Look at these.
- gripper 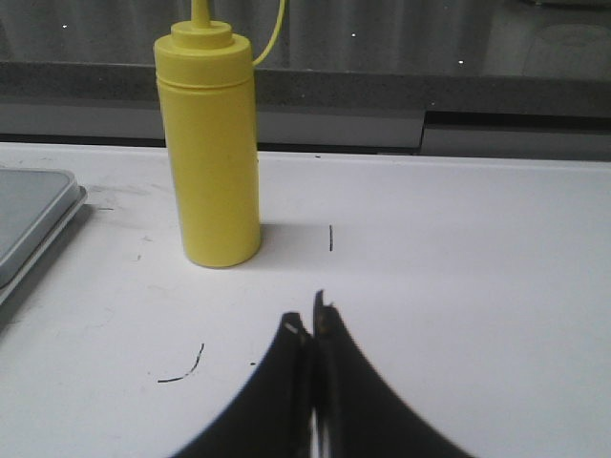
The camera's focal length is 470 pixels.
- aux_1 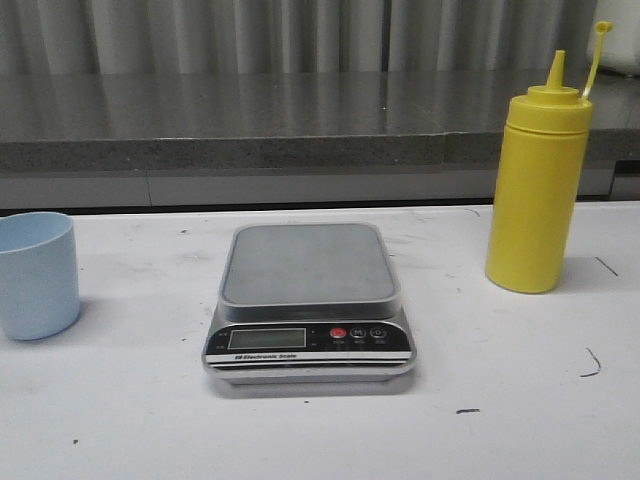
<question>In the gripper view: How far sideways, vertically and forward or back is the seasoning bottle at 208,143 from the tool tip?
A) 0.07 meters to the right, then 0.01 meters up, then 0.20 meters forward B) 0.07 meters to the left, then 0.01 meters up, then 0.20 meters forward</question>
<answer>B)</answer>
